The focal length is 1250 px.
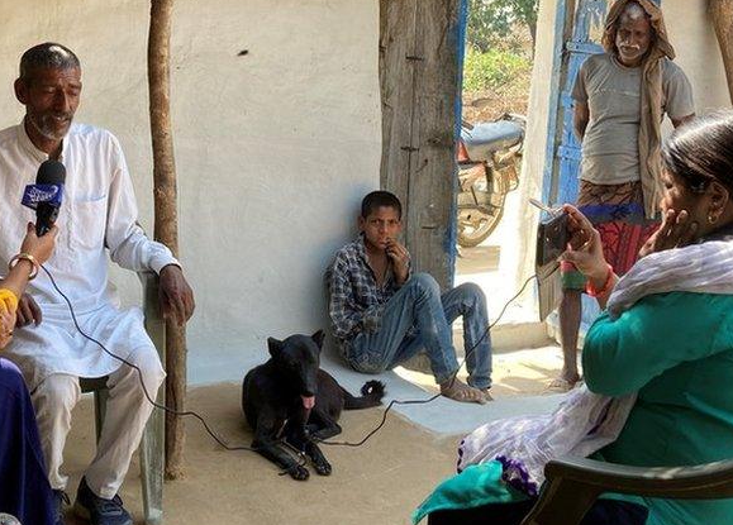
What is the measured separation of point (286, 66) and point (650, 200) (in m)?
1.95

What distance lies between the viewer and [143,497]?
167 inches

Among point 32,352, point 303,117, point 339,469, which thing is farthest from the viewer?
point 303,117

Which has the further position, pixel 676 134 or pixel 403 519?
pixel 403 519

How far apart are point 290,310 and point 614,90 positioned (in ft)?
6.42

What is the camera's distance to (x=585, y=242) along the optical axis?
10.2 ft

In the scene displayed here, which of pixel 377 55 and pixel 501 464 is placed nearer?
pixel 501 464

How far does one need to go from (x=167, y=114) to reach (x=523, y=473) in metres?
2.31

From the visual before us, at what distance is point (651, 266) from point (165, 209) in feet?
7.85

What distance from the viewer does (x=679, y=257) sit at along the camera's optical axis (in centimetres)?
248

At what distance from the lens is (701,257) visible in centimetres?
247

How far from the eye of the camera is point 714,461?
257cm

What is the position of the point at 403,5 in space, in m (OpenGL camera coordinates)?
(0.19, 1.36, -6.60)

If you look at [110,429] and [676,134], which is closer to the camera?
[676,134]

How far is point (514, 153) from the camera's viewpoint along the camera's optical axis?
11.6 metres

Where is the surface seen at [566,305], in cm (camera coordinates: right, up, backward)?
(97, -21, -615)

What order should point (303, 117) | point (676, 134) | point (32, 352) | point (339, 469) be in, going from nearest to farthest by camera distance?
point (676, 134), point (32, 352), point (339, 469), point (303, 117)

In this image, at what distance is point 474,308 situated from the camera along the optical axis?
6112 mm

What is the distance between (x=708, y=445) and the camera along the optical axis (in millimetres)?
2572

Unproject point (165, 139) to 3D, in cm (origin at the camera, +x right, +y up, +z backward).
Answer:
(-74, 45, -453)

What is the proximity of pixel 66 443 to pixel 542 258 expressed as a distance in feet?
6.74

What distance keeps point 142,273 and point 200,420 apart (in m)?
1.26

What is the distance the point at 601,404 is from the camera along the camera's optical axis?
8.84ft
